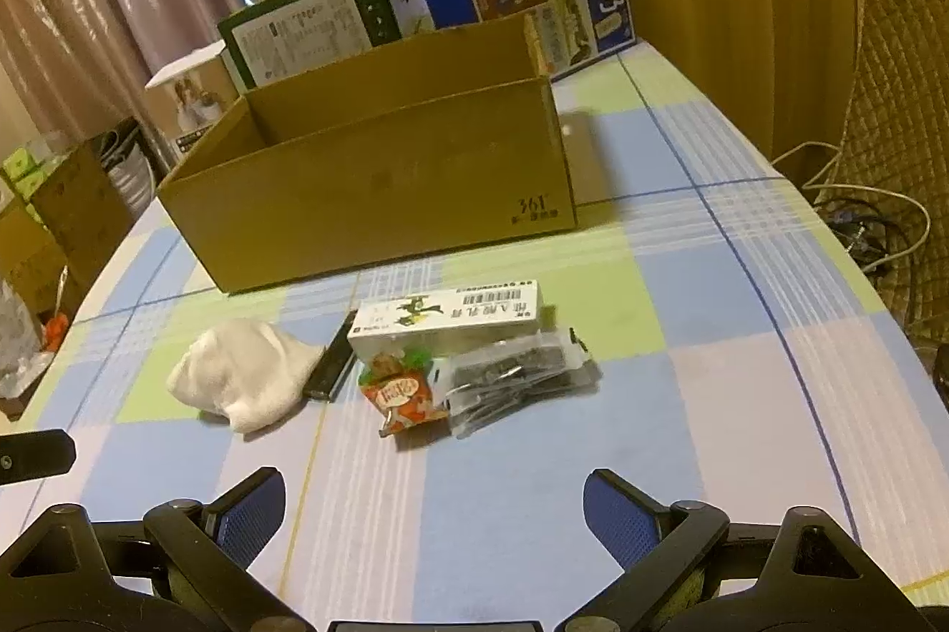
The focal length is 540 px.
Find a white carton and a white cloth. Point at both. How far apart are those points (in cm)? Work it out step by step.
White carton: pixel (445, 322), depth ≈ 34.1 cm
White cloth: pixel (242, 370), depth ≈ 35.0 cm
Gap in the image plane ≈ 14.1 cm
Depth gap = 35.0 - 34.1 = 0.9 cm
Straight-line distance = √(gap in the image plane² + depth gap²) = √(14.1² + 0.9²) = 14.1 cm
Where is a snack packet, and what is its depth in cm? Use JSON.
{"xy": [393, 383], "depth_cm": 33.2}
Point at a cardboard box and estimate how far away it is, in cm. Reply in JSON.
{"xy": [418, 144], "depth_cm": 36.6}
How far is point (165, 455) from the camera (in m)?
0.368
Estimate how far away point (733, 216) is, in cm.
37.1
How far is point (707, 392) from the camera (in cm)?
27.7
